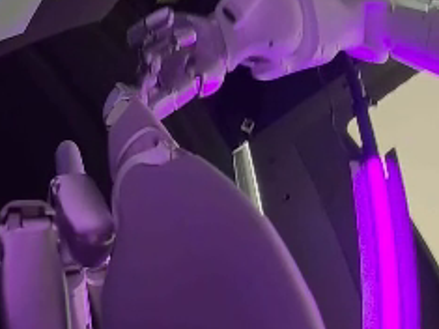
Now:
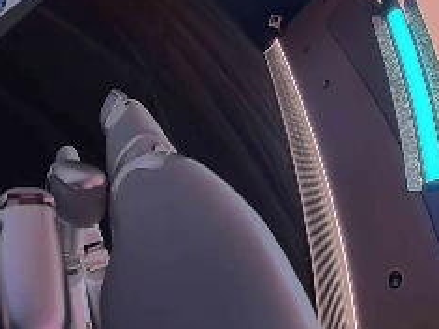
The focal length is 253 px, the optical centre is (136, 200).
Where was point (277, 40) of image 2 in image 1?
[246, 143]
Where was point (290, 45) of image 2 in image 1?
[257, 152]
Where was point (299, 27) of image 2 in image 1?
[269, 136]
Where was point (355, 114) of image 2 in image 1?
[311, 234]
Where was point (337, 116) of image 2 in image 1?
[292, 232]
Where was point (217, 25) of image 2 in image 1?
[193, 117]
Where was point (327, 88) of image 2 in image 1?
[287, 203]
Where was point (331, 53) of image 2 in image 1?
[296, 169]
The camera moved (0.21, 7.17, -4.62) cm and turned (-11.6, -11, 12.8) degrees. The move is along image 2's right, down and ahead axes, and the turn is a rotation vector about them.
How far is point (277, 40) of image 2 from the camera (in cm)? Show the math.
Same point in image 1: (246, 143)
Lens distortion: too large to triangulate
Estimated depth ≈ 276.2 cm
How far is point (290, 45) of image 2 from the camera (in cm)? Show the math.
Same point in image 1: (257, 152)
Lens distortion: too large to triangulate
Estimated depth ≈ 246.1 cm
